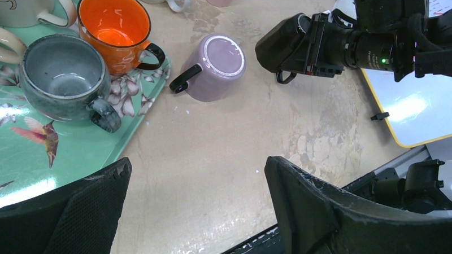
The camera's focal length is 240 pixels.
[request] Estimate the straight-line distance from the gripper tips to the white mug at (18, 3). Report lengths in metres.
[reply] 0.326 metres
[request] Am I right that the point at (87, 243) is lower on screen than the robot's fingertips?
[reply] yes
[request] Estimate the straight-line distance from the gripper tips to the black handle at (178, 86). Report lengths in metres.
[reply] 0.245 metres
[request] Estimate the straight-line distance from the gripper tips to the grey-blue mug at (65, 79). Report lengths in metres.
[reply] 0.287 metres
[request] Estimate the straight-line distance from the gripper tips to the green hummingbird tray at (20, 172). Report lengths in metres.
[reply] 0.273 metres
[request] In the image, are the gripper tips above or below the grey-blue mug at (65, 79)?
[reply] below
